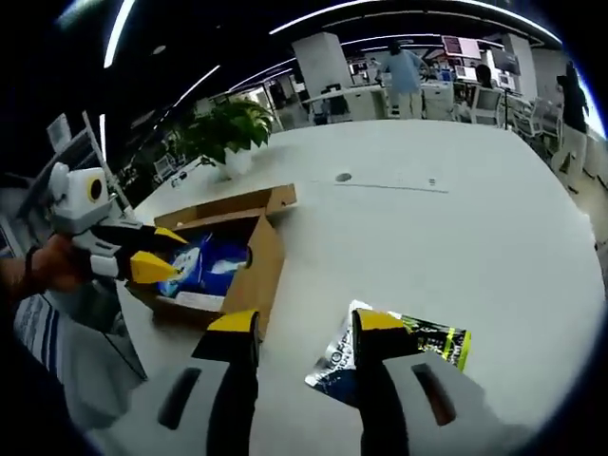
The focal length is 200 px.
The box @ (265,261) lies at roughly 26.5 cm from the camera.
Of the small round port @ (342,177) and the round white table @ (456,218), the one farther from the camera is the small round port.
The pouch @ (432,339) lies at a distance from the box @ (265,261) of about 23.3 cm.
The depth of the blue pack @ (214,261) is 28.2 cm.
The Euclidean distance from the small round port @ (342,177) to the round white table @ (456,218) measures 28.7 cm.
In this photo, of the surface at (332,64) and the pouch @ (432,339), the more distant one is the surface at (332,64).
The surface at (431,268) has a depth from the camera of 22.8 cm.
